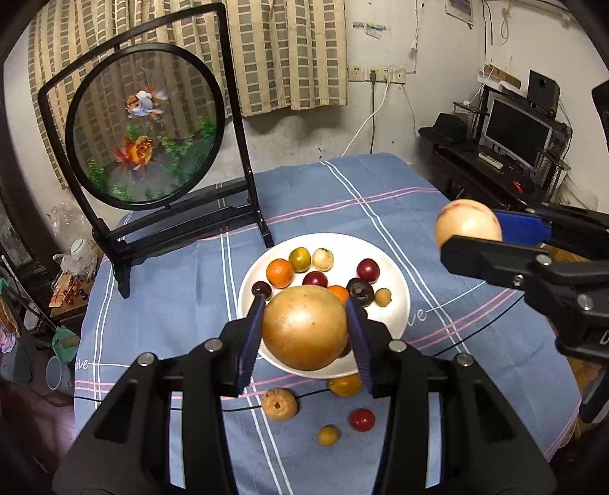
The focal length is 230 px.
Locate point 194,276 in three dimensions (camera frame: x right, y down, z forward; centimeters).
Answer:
(-20.8, 6.6, 40.8)

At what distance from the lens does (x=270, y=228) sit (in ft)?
1.602

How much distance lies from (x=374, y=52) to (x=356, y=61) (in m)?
0.115

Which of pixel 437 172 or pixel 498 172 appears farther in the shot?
pixel 437 172

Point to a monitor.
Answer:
(518, 130)

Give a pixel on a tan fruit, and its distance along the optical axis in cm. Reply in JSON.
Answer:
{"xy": [280, 404], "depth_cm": 23.5}

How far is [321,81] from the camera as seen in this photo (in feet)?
2.581

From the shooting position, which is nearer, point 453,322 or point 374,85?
point 453,322

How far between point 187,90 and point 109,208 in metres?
1.072

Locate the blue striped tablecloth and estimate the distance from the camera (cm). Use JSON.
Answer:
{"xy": [160, 305], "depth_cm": 36.3}

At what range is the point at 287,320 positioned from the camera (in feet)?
0.332

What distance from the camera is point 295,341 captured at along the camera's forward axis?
3.86 inches

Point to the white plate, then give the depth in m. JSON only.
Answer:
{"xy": [400, 316], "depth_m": 0.305}

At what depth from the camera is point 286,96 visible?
848mm

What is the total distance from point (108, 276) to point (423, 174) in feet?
5.623

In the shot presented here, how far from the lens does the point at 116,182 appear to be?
12.19 inches

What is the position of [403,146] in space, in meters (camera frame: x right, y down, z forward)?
(0.589, -0.566, 1.221)

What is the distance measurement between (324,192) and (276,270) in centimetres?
25.9

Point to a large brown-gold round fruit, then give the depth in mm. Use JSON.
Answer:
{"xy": [305, 328], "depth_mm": 99}

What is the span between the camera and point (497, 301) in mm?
307

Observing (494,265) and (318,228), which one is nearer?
(494,265)

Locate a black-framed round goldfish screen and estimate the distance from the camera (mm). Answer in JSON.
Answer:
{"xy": [145, 130], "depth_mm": 284}

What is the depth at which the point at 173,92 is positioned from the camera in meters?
0.267
